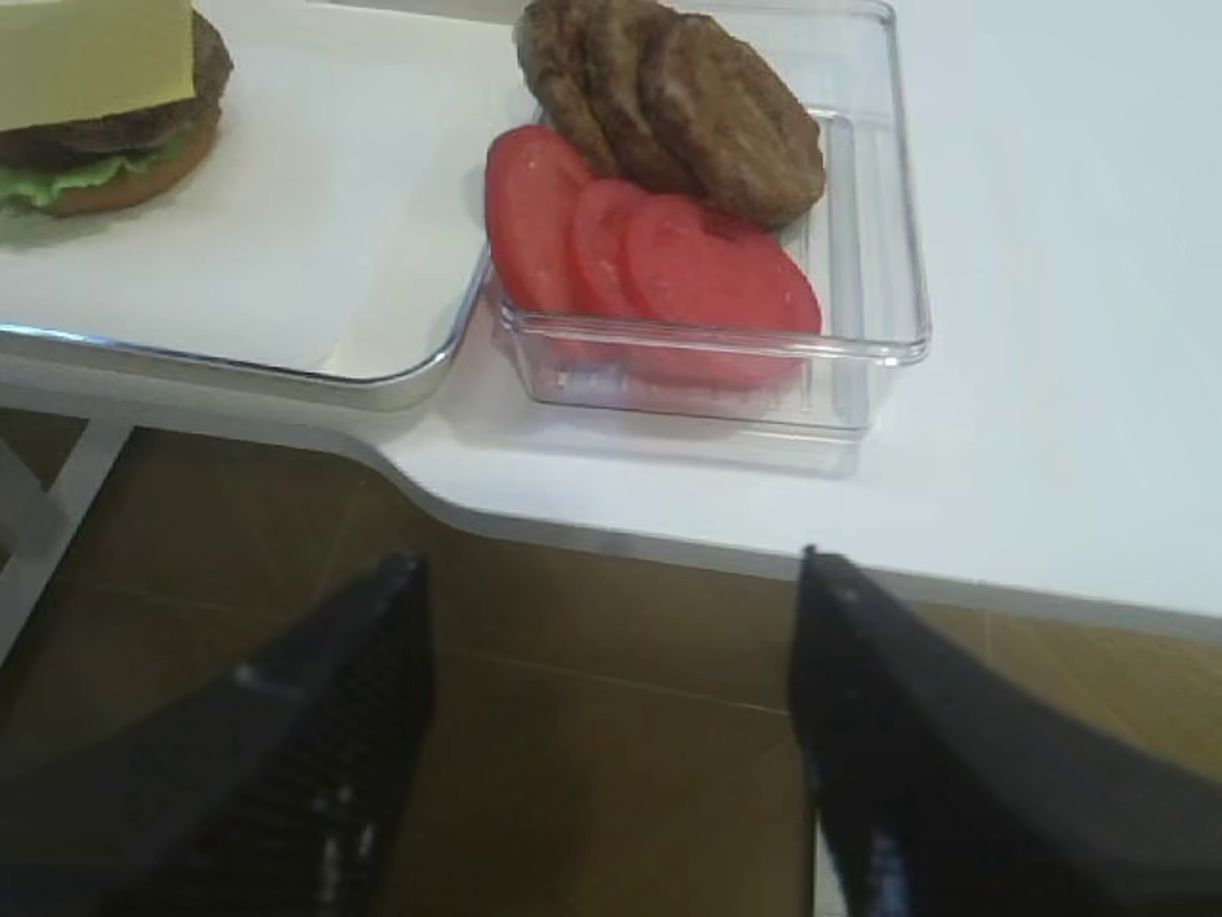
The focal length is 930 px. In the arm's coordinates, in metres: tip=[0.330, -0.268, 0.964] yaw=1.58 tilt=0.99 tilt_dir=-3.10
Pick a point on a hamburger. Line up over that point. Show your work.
Hamburger: pixel (117, 151)
Going straight down, the gripper lands at: (638, 889)
Offset right in the picture ≈ -0.193 m
Offset up in the picture ≈ 0.251 m
Picture right, in the arm's axes = (cos(yaw), sin(yaw)) = (cos(1.58), sin(1.58)) = (-0.009, 1.000)
Picture up, in the arm's axes = (-sin(yaw), cos(yaw)) = (-1.000, -0.009)
Move = offset right × picture right + offset up × picture up = -0.193 × (-0.009, 1.000) + 0.251 × (-1.000, -0.009) = (-0.249, -0.195) m
New position = tip + move = (0.330, -0.268) + (-0.249, -0.195) = (0.081, -0.463) m
Distance to move = √((-0.249)² + (-0.195)²) = 0.316 m
Already lined up (within 0.02 m)? 0.316 ≥ 0.02, so no
